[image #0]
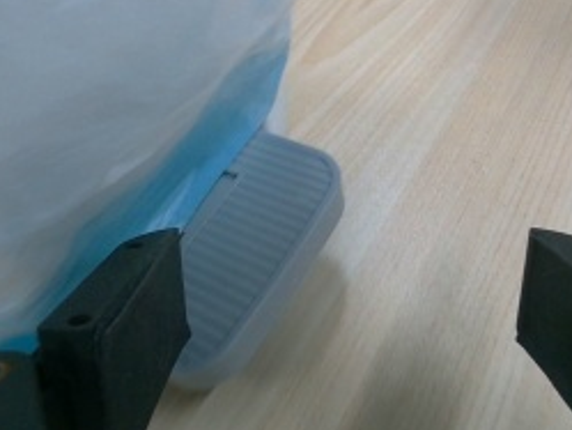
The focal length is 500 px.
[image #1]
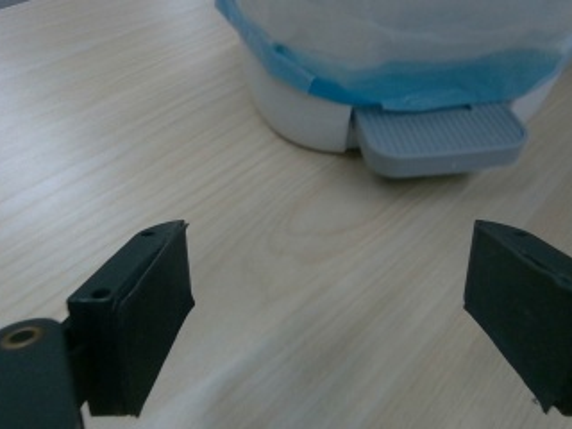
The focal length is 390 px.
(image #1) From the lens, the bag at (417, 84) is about 7 inches away.
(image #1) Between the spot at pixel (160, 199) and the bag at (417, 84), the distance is 5 inches.
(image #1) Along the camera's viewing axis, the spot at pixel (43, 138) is 9 inches out.
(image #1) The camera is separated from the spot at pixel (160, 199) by 7 inches.
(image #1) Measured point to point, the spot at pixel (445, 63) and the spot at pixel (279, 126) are 3 inches apart.
